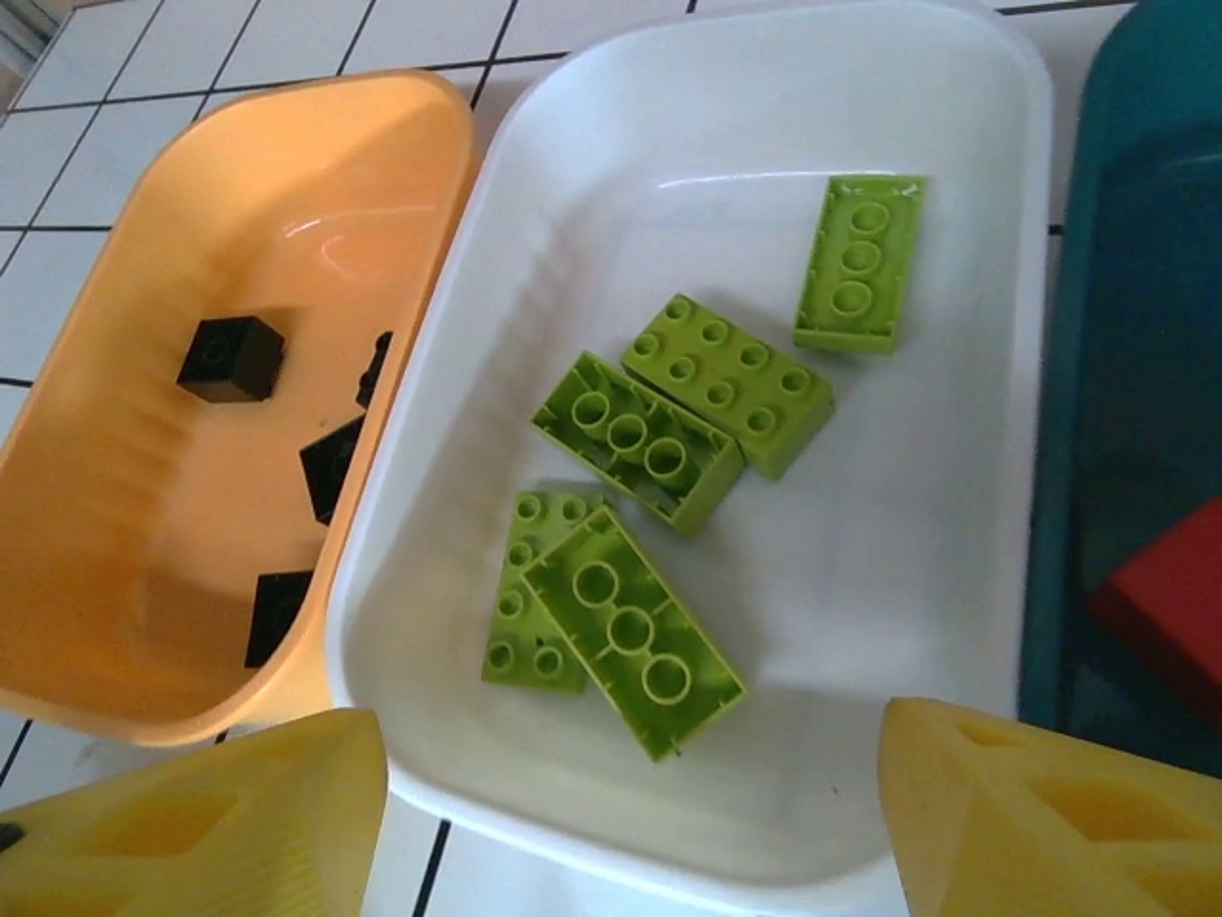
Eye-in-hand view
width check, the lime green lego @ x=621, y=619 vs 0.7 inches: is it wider yes
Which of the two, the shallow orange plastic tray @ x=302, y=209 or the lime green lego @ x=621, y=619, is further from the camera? shallow orange plastic tray
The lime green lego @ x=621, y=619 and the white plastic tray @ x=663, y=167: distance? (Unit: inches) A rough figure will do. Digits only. 7
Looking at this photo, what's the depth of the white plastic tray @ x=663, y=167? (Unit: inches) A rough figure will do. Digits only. 11
